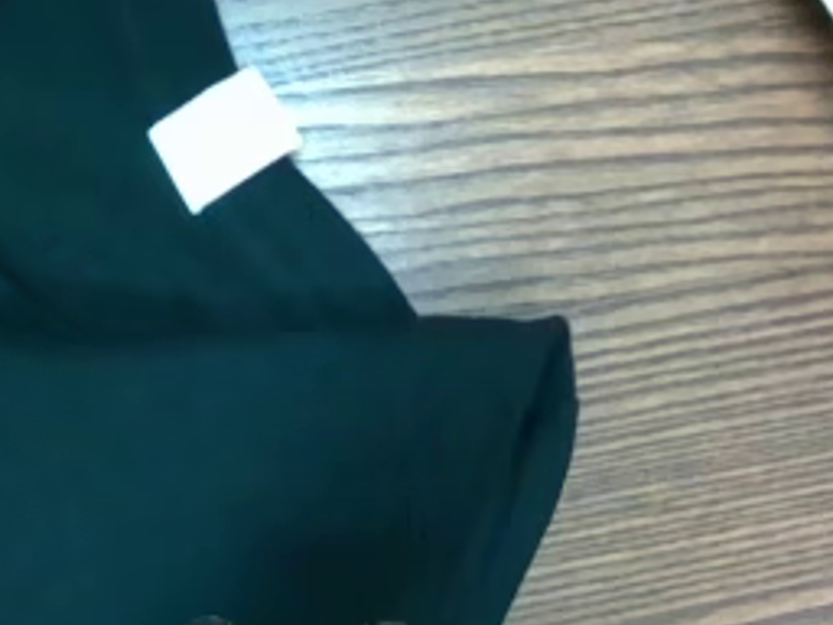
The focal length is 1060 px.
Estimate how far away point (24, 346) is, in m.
0.286
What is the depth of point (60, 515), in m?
0.283
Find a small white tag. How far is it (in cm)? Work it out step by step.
Location: (226, 135)
Edges: (170, 171), (277, 103)
Size in pixels = √((277 − 170)² + (171 − 103)²) = 127 px
Physical size ≈ 3.6 cm
Distance from the camera = focal length × physical size ÷ size in pixels = 1060 × 3.6 ÷ 127 = 30.0 cm
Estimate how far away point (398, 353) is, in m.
0.291
